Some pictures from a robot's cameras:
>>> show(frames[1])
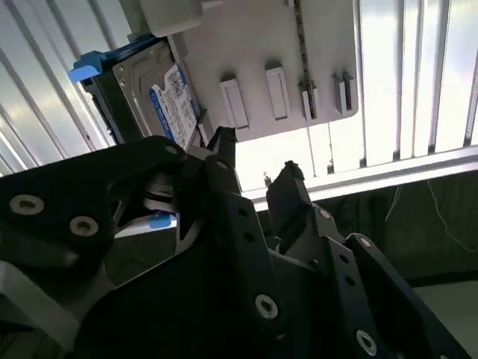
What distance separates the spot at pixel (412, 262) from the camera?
63.2 inches
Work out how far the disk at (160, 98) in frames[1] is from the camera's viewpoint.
8.6 inches
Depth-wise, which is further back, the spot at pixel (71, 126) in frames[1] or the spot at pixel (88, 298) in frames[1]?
The spot at pixel (71, 126) in frames[1]
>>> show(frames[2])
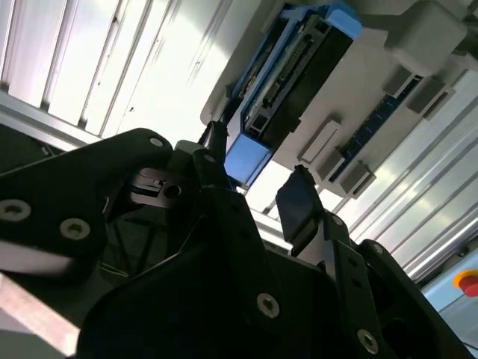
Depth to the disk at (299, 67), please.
5.9 inches
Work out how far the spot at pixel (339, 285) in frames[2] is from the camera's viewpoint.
3.2 inches
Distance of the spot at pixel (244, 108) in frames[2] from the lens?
7.3 inches
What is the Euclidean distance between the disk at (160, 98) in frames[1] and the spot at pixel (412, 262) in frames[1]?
70.5 inches
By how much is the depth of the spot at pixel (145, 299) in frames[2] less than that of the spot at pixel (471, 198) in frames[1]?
52.0 inches
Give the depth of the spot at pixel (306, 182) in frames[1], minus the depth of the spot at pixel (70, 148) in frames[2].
2.0 inches
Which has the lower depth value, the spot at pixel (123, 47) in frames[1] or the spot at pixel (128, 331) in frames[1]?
The spot at pixel (128, 331) in frames[1]
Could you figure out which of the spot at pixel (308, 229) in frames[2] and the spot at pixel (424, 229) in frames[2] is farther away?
The spot at pixel (424, 229) in frames[2]
